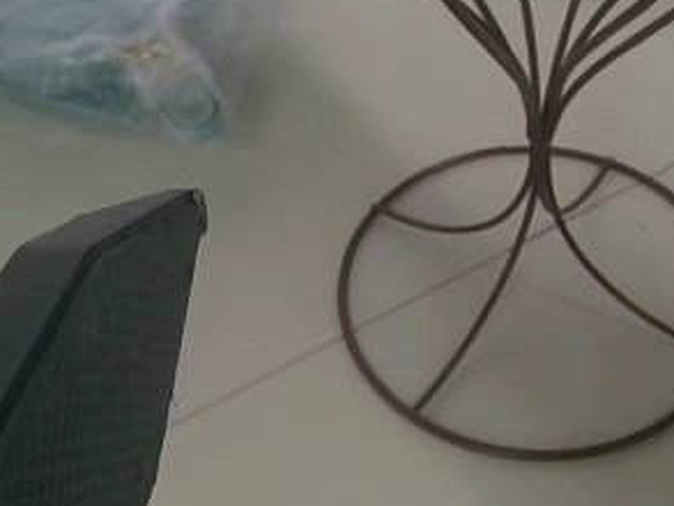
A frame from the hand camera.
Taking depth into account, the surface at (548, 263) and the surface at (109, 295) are 30.7 cm apart.
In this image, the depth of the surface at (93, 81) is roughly 42.6 cm.
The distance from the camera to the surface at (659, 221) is 37.2 cm.
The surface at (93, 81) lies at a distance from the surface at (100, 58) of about 1.1 cm.
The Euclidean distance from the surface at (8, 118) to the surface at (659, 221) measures 32.3 cm.
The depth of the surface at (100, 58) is 42.3 cm.
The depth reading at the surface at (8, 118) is 47.3 cm.
